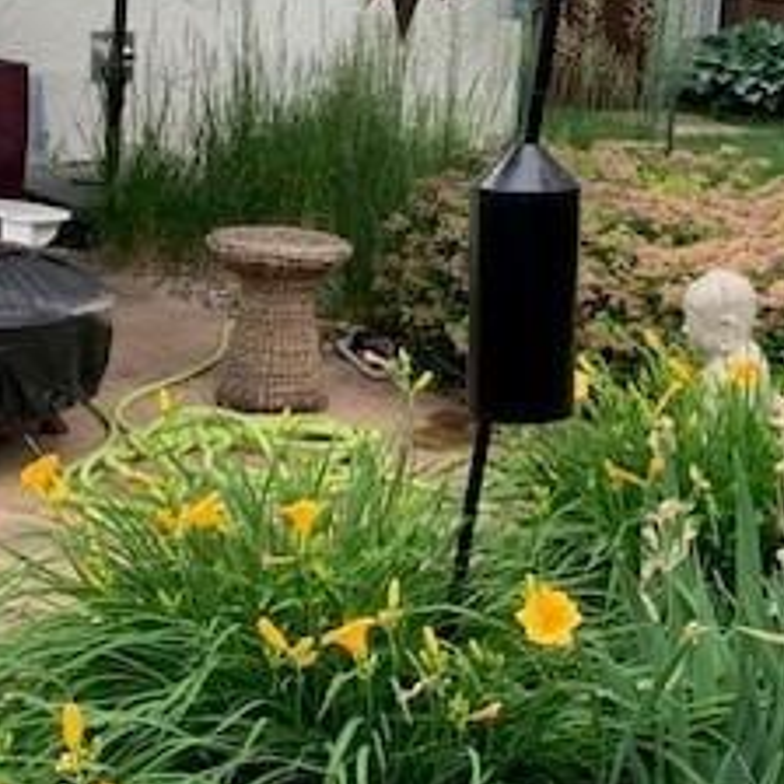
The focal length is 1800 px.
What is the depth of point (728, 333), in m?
4.02
